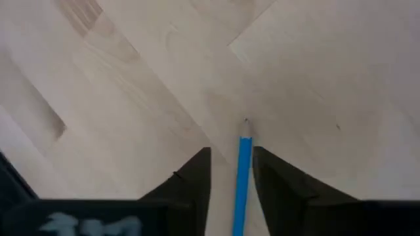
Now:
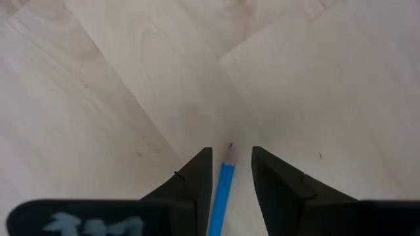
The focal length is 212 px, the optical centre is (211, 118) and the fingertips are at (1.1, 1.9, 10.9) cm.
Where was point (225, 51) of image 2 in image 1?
[232, 38]
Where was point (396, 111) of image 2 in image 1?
out of view
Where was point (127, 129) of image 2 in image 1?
[164, 114]
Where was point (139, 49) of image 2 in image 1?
[166, 48]
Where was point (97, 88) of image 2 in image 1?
[140, 83]
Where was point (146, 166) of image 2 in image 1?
[180, 143]
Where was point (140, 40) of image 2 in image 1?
[166, 41]
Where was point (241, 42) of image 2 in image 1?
[245, 28]
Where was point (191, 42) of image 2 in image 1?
[204, 35]
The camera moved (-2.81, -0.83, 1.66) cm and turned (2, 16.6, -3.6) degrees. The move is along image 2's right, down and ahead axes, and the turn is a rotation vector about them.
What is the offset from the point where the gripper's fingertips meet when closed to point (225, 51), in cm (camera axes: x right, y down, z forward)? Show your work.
Same point in image 1: (232, 38)
Lens distortion: small
With the camera's turn undone = (232, 38) rotated by (-2, -16.6, 3.6) degrees = (175, 45)
Shift in x = 175 - 225 = -50 px
Pixels from centre = 175 - 211 = -36 px
Depth = (focal length × move right - pixels from centre × move ahead) / shift = (212 × (-2.81) - (-36) × 1.66) / (-50) = (-595.72 - (-59.76)) / (-50) = -535.96 / (-50) = 10.7 cm
Right of the camera = (x - centre x) × depth / focal length = (225 - 211) × 10.7 / 212 = 0.7 cm
Down from the camera = (y - centre y) × depth / focal length = (51 - 118) × 10.7 / 212 = -3.4 cm
Offset = (right, down, depth) - fingertips = (0.7, -3.4, 10.7) - (1.1, 1.9, 10.9) = (-0.4, -5.3, -0.2) cm
If I closed now, would that point be between the fingertips? no
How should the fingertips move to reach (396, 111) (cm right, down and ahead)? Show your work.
Same point in image 1: out of view, so can't triangulate
Depth by eye ≈ 11.4 cm
Right of the camera ≈ 10.1 cm
Down from the camera ≈ -0.4 cm
Offset = (right, down, depth) - fingertips = (10.1, -0.4, 11.4) - (1.1, 1.9, 10.9) = (9.0, -2.3, 0.5) cm
If I closed now, would that point be between the fingertips? no
